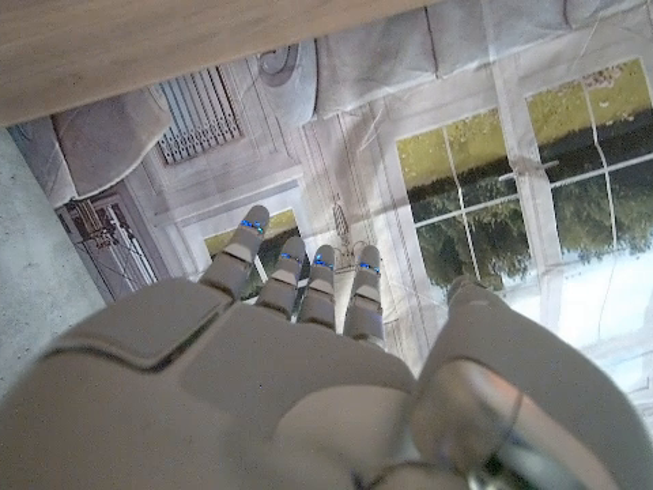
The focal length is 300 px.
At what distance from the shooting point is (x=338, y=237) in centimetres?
51.3

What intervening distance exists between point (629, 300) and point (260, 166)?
2.080ft

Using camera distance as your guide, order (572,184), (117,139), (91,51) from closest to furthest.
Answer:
(91,51) → (572,184) → (117,139)

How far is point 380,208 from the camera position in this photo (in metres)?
0.483

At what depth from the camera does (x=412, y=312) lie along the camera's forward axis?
506 mm

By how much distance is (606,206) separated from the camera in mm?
426

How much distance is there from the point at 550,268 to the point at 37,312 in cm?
87.0

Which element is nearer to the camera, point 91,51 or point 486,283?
point 91,51

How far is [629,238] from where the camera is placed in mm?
430

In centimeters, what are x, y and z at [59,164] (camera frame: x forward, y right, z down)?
(48.9, -41.9, -11.7)

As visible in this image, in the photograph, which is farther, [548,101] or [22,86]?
[548,101]

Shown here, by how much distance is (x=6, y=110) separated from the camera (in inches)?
16.23

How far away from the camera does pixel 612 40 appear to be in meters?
0.417

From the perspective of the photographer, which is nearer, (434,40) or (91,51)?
(91,51)

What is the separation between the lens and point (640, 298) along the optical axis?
0.480 m

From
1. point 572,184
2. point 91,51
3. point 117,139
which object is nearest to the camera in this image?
point 91,51

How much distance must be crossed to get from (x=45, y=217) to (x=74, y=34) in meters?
0.436

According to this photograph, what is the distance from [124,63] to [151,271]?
304mm

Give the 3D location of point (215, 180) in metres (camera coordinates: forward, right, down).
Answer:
(0.503, -0.181, -0.097)

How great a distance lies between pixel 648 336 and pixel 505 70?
19.45 inches

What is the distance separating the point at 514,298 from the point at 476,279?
0.068m

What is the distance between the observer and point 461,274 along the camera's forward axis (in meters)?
0.477

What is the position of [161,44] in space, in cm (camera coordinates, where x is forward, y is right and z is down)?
(35.1, -18.5, -20.7)
